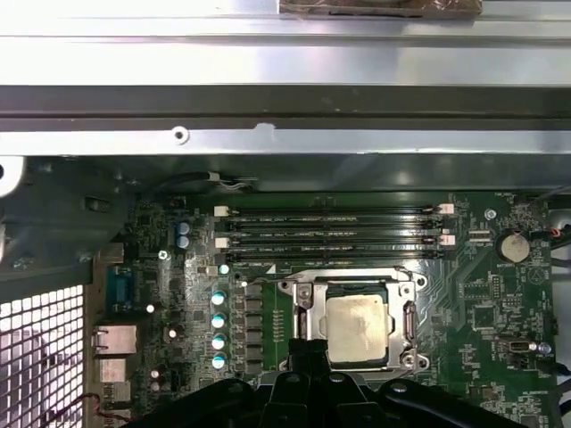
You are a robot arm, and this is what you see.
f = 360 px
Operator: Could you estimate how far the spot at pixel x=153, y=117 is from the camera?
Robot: 94 mm.
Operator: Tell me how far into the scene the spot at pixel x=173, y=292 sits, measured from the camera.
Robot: Around 238 mm.
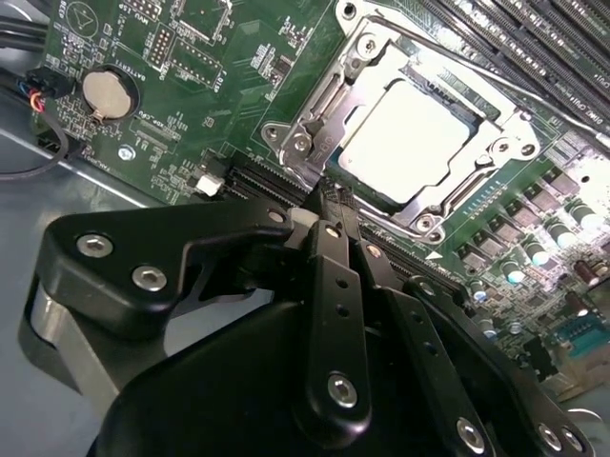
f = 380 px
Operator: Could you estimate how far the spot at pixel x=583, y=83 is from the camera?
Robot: 141 mm.
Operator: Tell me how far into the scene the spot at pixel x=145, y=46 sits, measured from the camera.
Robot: Around 149 mm.
